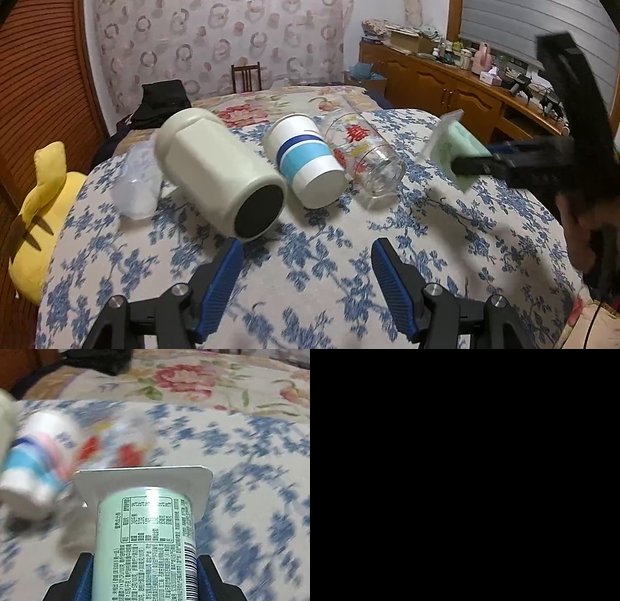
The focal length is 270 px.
The distance of the bed at column 217, row 378 from the surface at column 298, row 582 is about 99.1 centimeters.
Given the bed at column 217, row 378 and the pale green yogurt cup at column 145, row 547, the farther one from the lens is the bed.
Measured point to point, the surface at column 205, row 403 and the pale green yogurt cup at column 145, row 547 are 85.5 centimeters apart.
Depth-wise, of the surface at column 205, row 403 and the surface at column 261, row 479, the nearer is the surface at column 261, row 479.
The surface at column 119, row 497 is at a depth of 11.3 centimeters.
The surface at column 261, row 479 and the surface at column 296, row 443 are 8.0 centimeters apart.
Checking the surface at column 172, row 470 against the surface at column 177, row 373, the one with less depth is the surface at column 172, row 470.
